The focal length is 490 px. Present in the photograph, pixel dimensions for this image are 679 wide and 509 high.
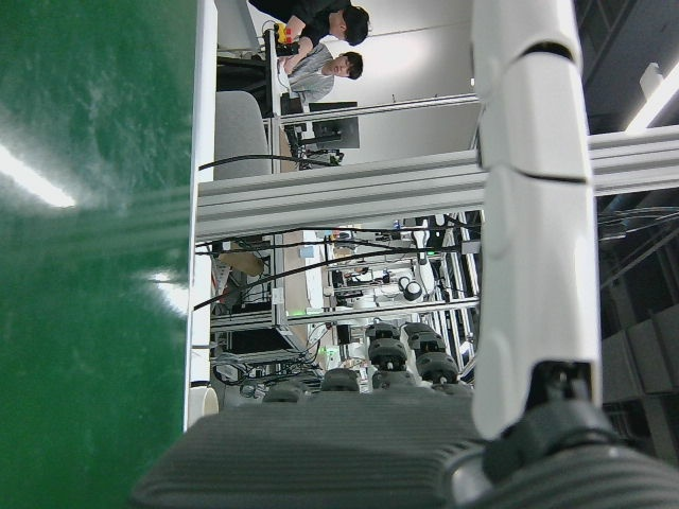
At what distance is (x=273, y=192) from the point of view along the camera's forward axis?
535mm

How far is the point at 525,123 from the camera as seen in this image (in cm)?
8.4

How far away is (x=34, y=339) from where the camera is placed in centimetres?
18.9

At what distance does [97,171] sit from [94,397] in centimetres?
11.0

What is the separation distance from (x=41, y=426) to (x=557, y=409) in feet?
0.633

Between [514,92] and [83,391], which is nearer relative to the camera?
[514,92]

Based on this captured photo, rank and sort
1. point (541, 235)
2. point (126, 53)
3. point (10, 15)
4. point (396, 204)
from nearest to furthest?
point (541, 235) < point (10, 15) < point (126, 53) < point (396, 204)

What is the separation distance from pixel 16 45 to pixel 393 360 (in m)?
0.199

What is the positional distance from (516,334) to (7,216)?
0.614ft

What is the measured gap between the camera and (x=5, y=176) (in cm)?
18.3

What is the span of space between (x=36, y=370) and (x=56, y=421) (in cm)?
2.4

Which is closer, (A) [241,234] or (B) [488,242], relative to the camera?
(B) [488,242]

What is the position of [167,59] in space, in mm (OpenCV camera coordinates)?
(-128, -146, 363)

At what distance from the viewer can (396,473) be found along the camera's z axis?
0.073 meters

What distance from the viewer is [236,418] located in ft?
0.291

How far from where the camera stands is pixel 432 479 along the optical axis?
0.071m

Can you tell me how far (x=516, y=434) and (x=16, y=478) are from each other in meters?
0.181

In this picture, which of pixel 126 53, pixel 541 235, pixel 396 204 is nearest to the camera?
pixel 541 235

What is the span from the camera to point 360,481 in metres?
0.072

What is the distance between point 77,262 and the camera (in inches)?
8.75

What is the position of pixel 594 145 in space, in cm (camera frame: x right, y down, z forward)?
(26.9, -11.9, 52.0)

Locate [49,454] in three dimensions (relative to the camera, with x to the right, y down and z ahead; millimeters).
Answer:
(-113, 76, 190)

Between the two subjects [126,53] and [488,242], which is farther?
[126,53]
